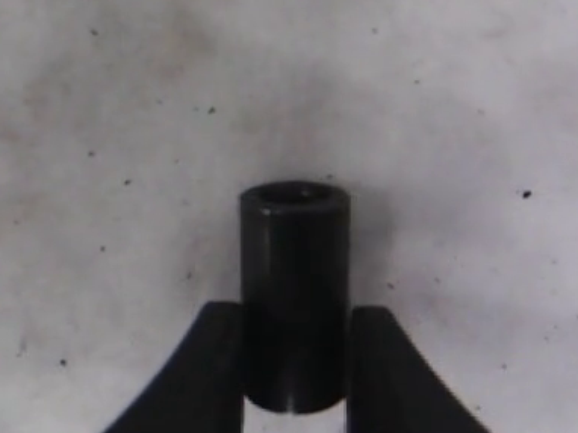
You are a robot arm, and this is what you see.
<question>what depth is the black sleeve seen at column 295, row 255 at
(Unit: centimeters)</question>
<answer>11.2 cm</answer>
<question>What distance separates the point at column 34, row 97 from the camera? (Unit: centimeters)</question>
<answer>12.2 cm</answer>
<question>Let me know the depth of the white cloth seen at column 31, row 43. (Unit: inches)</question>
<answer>4.7 in</answer>
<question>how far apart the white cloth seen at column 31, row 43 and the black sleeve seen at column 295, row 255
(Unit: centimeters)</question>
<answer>5.6 cm</answer>
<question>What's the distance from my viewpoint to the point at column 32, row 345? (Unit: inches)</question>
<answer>5.2 in</answer>
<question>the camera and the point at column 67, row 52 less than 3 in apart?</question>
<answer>No</answer>
